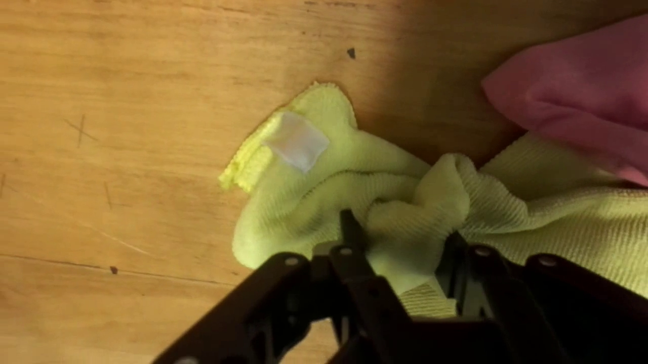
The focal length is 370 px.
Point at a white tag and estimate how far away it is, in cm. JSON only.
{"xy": [297, 142], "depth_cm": 16.1}
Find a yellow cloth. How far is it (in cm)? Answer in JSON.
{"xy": [538, 203], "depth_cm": 15.2}
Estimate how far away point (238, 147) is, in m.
0.181
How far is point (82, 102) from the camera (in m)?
0.178
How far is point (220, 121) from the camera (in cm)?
17.6
